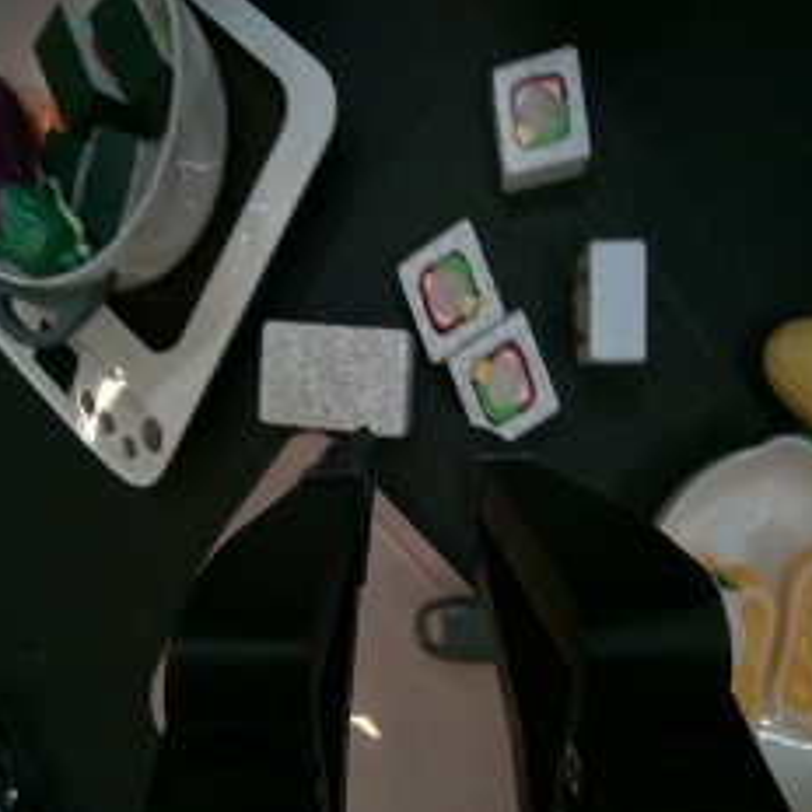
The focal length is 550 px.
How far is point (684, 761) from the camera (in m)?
0.066
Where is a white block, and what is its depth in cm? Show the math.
Location: (537, 103)
Opposite edges: (494, 124), (584, 113)
Apparent size = √((584 − 494)² + (124 − 113)²) = 91 px
Physical size ≈ 3.9 cm
Depth = focal length × physical size / apparent size = 550 × 3.9 / 91 = 23.6 cm
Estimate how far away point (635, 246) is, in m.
0.219
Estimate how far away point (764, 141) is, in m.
0.243
